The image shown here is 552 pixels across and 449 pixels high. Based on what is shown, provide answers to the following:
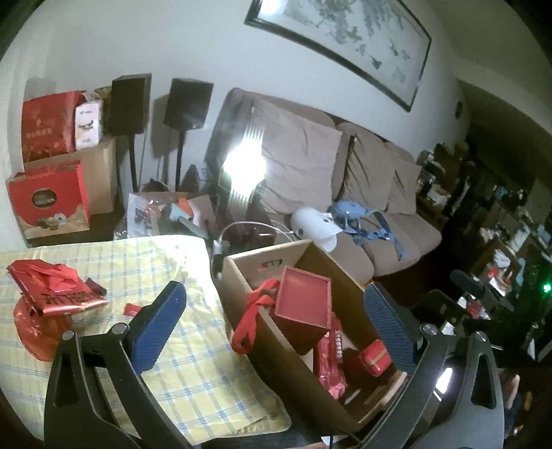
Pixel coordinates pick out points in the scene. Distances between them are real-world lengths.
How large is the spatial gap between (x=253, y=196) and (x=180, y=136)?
20.51 inches

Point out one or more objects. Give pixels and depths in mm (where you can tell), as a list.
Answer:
- larger carton (99, 172): 535 mm
- checked tablecloth (138, 263): 343 mm
- flat red gift bag (59, 293)
- small red scrap (131, 309): 265 mm
- crumpled red plastic bag (38, 327)

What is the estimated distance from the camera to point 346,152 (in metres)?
1.215

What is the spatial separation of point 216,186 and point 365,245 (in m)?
0.768

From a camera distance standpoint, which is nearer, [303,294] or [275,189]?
[303,294]

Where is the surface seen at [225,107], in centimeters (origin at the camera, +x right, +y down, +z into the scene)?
(-25.5, -58.8, 96.4)

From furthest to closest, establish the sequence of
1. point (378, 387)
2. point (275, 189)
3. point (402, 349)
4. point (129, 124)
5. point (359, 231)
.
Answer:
1. point (359, 231)
2. point (275, 189)
3. point (129, 124)
4. point (378, 387)
5. point (402, 349)

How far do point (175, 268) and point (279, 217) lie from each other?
0.626 m

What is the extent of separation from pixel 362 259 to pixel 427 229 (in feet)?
3.586

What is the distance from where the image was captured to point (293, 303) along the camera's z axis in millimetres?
336

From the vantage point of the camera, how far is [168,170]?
40.79 inches

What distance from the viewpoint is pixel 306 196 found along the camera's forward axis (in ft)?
3.340

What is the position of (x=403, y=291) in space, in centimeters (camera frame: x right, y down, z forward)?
(100.4, 53.8, 137.5)

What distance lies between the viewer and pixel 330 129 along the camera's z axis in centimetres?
107.6

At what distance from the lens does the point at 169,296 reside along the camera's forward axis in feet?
0.284

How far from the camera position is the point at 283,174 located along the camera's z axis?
3.053ft

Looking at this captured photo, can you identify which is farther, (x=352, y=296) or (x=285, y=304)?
(x=352, y=296)

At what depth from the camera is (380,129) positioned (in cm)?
152.8
